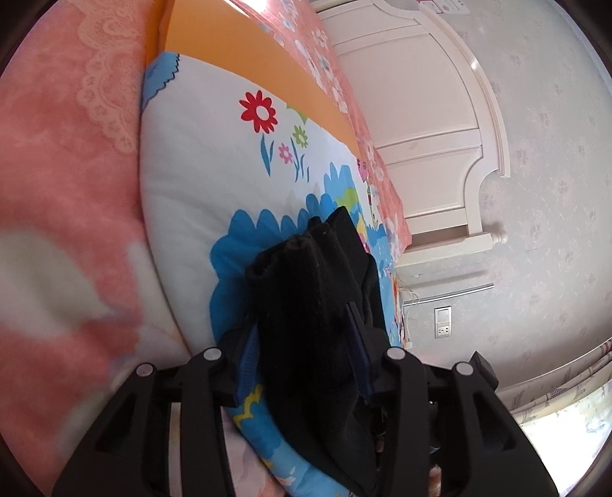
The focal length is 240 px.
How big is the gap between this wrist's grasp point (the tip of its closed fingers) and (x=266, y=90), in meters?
0.164

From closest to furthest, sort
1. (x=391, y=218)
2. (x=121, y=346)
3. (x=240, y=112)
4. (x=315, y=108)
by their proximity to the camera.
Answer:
(x=121, y=346) < (x=240, y=112) < (x=315, y=108) < (x=391, y=218)

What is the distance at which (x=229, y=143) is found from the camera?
11.5cm

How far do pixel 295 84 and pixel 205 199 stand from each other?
20.2 centimetres

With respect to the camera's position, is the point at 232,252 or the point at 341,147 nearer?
the point at 232,252

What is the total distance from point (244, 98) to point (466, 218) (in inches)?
39.22

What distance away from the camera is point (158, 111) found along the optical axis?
7.7cm

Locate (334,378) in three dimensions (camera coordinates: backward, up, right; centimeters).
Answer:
(-10.7, -6.4, 1.5)

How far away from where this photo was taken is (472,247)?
2.684 ft

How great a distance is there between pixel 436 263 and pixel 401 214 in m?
0.337

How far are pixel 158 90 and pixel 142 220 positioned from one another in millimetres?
64

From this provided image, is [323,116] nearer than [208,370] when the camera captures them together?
No

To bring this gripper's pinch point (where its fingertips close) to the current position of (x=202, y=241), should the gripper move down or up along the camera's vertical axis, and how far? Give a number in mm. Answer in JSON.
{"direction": "up", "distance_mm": 39}

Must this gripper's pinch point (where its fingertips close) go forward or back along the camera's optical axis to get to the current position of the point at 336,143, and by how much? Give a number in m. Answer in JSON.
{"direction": "forward", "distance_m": 0.180}

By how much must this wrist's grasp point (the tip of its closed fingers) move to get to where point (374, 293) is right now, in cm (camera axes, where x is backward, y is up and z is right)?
(-8.5, -0.5, 6.7)

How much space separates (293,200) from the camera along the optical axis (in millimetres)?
177

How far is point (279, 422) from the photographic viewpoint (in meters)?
0.107

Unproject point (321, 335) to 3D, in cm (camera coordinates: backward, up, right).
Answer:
(-10.8, -4.0, 0.8)

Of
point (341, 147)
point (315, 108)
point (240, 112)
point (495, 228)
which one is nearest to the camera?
point (240, 112)

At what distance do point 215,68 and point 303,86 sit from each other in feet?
0.564

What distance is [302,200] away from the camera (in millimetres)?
192

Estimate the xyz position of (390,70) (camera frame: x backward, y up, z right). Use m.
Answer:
(-0.790, 0.831, 0.393)

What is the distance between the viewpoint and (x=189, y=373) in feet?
0.213

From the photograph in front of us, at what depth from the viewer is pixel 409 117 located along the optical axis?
0.823 meters

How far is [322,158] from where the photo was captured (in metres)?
0.250

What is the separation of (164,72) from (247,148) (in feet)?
0.228

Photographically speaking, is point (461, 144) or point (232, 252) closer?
point (232, 252)
